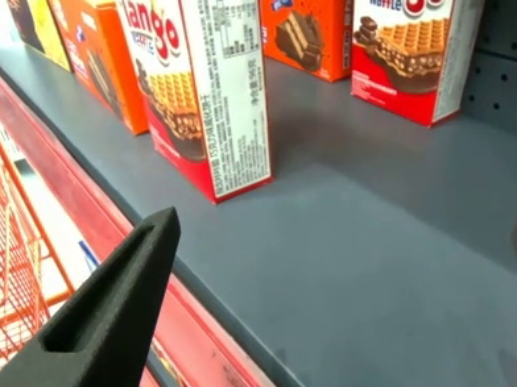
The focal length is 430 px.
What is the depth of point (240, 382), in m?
0.215
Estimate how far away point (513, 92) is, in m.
0.372
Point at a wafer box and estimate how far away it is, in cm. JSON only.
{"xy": [414, 34], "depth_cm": 35.1}
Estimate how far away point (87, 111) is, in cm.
41.5
